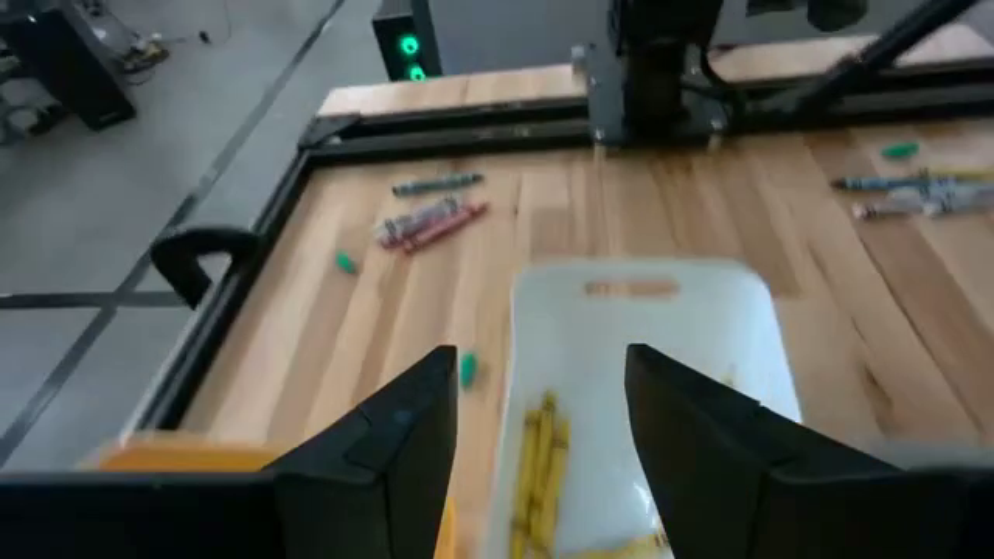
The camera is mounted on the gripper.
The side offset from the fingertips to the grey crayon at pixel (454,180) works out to 2.3 in to the left.
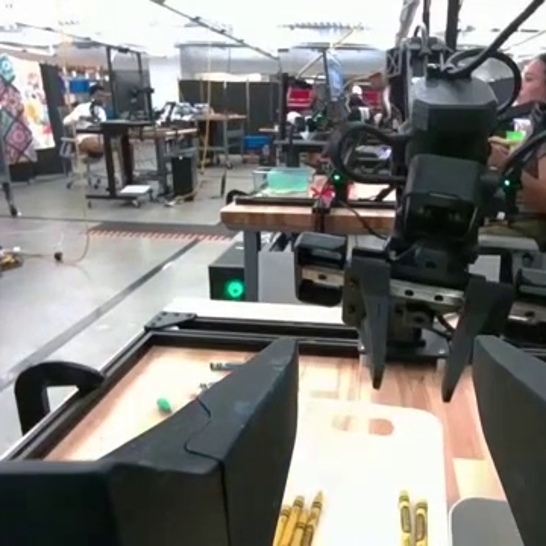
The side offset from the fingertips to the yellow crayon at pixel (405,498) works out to 1.7 in to the right.
